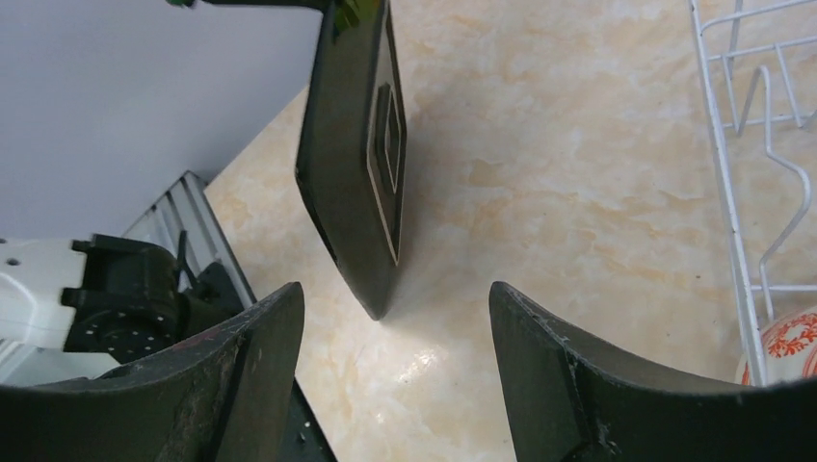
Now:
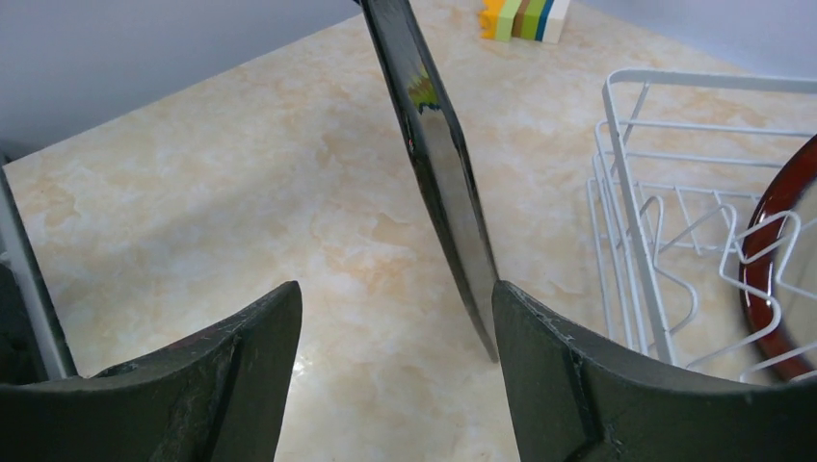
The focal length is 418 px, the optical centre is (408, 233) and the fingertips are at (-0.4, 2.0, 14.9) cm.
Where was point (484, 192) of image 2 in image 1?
[576, 111]
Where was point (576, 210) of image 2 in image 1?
[693, 101]
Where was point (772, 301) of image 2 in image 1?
out of view
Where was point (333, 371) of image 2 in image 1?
[448, 310]
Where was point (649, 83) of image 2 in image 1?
out of view
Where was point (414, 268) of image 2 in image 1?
[511, 205]
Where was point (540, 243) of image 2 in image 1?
[646, 150]
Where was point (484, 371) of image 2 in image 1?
[587, 295]
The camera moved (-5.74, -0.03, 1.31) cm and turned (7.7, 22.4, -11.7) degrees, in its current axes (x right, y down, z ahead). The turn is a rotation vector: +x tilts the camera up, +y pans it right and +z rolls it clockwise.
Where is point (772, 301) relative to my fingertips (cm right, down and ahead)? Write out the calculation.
Match in image 1: out of view, so can't triangulate
Depth: about 26.6 cm
Right of the camera: about 23.5 cm
Down from the camera: about 4.4 cm
Offset = (right, down, depth) - fingertips = (23.5, 4.4, 26.6) - (-0.4, 2.0, 14.9) = (23.9, 2.4, 11.7) cm
Would closing now pinch that exact spot? no
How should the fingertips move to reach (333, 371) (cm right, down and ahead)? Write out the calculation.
Match in image 1: (448, 310)
Lens distortion: small
Corrected for the turn = (448, 310) rotated by (-7.7, -22.4, 11.7) degrees = (255, 365)
Disparity in x = 255 - 333 = -78 px
Pixels from centre = 255 - 408 = -153 px
Depth = (focal length * move right - pixels from centre * move ahead) / disparity = (418 * (-5.74) - (-153) * 1.31) / (-78) = (-2399.32 - (-200.43)) / (-78) = -2198.89 / (-78) = 28.2 cm
Right of the camera = (x - centre x) * depth / focal length = (333 - 408) * 28.2 / 418 = -5.1 cm
Down from the camera = (y - centre y) * depth / focal length = (371 - 233) * 28.2 / 418 = 9.3 cm
Offset = (right, down, depth) - fingertips = (-5.1, 9.3, 28.2) - (-0.4, 2.0, 14.9) = (-4.7, 7.3, 13.3) cm
Would closing now pinch that exact spot? no
